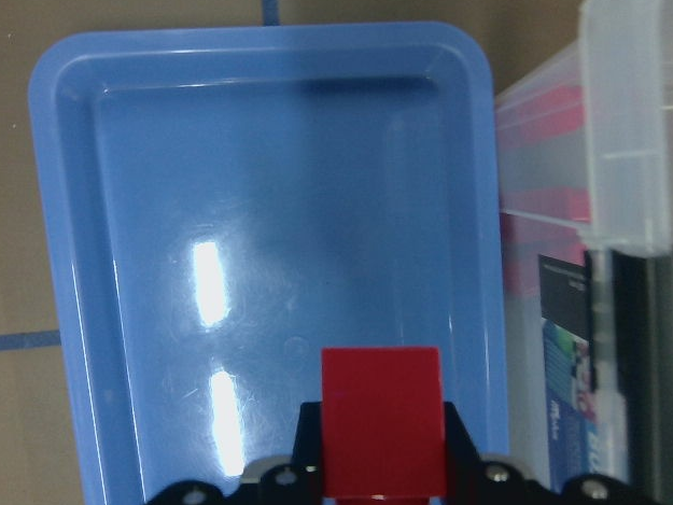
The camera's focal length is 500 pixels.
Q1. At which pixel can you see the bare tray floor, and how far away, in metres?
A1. (260,208), 0.319 meters

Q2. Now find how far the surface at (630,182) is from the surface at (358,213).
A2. 0.178 meters.

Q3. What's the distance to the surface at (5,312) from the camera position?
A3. 0.304 meters.

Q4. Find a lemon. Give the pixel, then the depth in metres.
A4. No lemon in view, so I can't say.

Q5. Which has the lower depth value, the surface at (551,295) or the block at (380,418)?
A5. The block at (380,418).

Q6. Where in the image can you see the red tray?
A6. I can't find the red tray in this picture.

